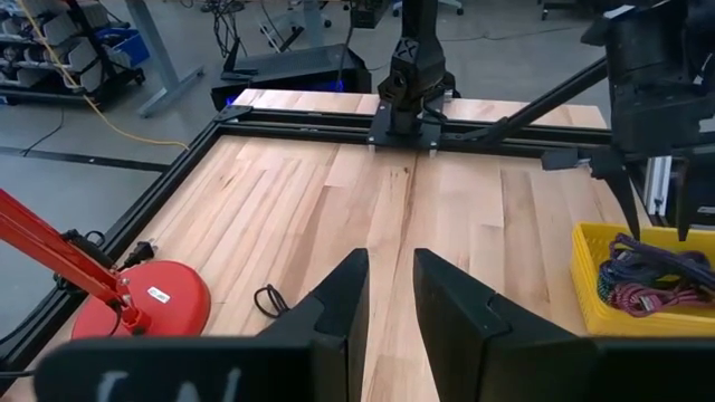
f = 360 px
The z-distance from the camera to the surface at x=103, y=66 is 2.6 meters.
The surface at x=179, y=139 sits 2.3 meters from the camera.
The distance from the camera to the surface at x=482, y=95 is 2.5 meters.
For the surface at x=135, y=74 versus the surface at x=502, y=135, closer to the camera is the surface at x=502, y=135.
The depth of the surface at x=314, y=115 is 0.7 meters.
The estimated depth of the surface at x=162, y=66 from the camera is 2.6 meters.
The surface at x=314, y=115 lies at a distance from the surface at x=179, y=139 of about 2.0 meters.
